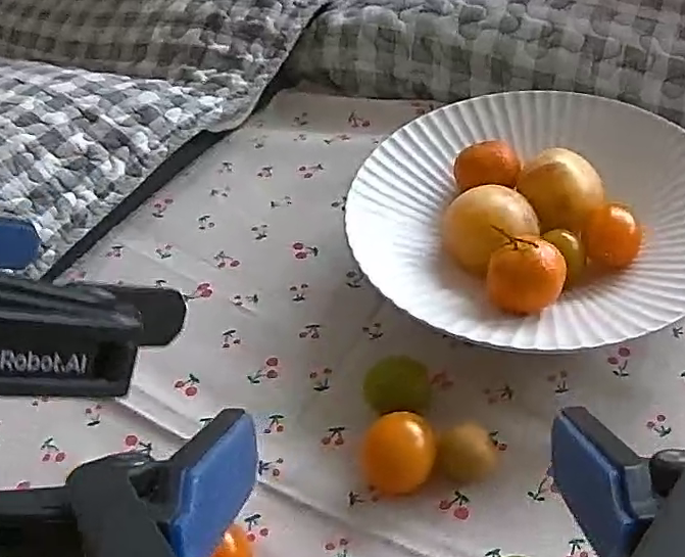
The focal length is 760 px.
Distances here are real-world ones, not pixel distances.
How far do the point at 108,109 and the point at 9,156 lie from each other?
77 mm

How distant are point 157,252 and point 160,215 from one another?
36 millimetres

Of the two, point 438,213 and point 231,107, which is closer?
point 438,213

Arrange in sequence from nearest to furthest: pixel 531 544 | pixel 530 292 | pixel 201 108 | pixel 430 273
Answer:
pixel 531 544 < pixel 530 292 < pixel 430 273 < pixel 201 108

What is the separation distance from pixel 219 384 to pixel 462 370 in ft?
0.397

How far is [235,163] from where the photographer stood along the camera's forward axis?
0.517 metres

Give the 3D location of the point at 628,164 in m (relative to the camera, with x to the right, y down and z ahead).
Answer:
(0.166, -0.066, 0.417)

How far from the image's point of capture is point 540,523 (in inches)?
11.72

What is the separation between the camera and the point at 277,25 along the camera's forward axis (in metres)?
0.542

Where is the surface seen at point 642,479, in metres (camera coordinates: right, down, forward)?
(0.039, 0.027, 0.092)

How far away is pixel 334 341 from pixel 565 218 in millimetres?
136

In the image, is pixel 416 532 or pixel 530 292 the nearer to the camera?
pixel 416 532

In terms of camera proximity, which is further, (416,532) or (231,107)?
(231,107)

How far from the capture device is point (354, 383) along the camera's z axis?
1.207 ft

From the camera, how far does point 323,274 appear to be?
42.7 centimetres

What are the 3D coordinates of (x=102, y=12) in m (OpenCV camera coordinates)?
(-0.219, -0.235, 0.629)

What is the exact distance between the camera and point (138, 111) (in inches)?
19.49

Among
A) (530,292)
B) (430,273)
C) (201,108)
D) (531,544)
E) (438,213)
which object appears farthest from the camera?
(201,108)

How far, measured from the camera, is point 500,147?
406mm

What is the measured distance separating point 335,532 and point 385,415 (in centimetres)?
5.5

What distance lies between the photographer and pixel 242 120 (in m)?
0.547

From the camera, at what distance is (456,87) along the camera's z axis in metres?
0.516

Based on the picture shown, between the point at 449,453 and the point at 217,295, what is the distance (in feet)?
0.573
